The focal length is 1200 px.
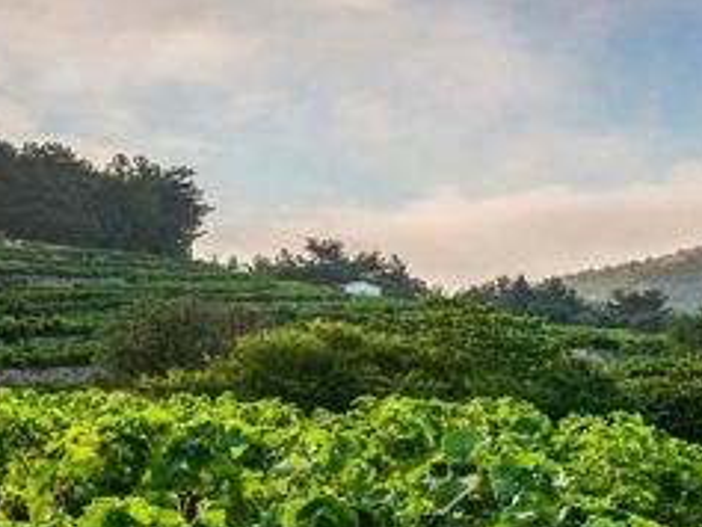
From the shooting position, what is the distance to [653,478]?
7339 millimetres

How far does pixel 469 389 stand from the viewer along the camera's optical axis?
20730mm

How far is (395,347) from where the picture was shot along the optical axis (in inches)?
874

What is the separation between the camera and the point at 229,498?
651cm

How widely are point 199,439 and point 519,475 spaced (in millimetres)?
2223

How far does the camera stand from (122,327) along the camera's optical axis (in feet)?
96.8

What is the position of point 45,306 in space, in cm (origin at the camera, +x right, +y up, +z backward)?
(-1307, -184, -5041)

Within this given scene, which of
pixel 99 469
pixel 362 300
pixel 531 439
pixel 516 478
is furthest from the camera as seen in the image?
pixel 362 300

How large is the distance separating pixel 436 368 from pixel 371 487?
15.9m

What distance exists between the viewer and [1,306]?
4906cm

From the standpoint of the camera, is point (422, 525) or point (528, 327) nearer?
point (422, 525)

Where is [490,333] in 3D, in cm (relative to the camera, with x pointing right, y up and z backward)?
(254, -129, -2271)

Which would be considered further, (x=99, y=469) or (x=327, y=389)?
(x=327, y=389)

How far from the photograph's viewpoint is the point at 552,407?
21.4m

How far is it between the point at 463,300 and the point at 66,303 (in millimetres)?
31797

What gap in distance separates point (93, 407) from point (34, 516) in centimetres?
600

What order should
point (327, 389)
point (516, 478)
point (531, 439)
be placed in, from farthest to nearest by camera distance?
point (327, 389), point (531, 439), point (516, 478)

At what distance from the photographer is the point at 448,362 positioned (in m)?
21.9

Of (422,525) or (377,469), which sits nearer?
(422,525)

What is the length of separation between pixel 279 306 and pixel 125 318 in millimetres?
22789

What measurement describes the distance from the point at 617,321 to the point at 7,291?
37940 mm

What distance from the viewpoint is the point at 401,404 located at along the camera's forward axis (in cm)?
1104

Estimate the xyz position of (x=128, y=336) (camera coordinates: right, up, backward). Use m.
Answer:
(-5.44, -1.77, -28.94)
